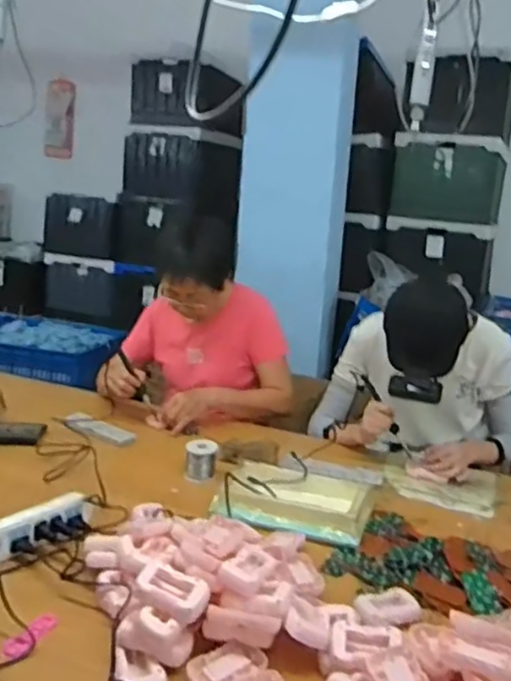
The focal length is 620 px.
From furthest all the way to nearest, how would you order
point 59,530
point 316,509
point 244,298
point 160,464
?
1. point 244,298
2. point 160,464
3. point 316,509
4. point 59,530

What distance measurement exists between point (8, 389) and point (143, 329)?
356 mm

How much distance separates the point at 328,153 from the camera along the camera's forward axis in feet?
8.764

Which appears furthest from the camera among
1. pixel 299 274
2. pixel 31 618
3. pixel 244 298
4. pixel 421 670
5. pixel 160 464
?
pixel 299 274

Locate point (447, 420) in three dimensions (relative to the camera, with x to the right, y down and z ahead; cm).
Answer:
(44.7, 18.1, 143.5)

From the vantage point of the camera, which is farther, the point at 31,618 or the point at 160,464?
the point at 160,464

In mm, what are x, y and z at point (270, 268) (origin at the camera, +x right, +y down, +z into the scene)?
(75, -343, 2861)

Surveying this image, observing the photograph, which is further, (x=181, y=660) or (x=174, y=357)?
(x=174, y=357)

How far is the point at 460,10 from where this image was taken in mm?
995

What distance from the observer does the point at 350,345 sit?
1.514 meters

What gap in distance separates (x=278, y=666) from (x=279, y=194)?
230.2cm

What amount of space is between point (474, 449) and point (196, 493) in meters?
0.686

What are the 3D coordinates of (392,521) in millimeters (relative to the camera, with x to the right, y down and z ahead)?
(241, 312, 1104)

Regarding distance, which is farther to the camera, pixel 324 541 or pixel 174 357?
pixel 174 357

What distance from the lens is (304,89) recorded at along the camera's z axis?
2656mm

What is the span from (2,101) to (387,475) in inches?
49.10

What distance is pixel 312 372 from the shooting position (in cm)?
283.2

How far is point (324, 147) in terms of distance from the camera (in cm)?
270.2

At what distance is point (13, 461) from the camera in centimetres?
125.6

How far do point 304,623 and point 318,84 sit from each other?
93.97 inches

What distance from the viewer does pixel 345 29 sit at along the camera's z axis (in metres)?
2.556

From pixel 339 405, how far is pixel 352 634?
754 mm

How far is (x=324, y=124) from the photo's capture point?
268.3 cm
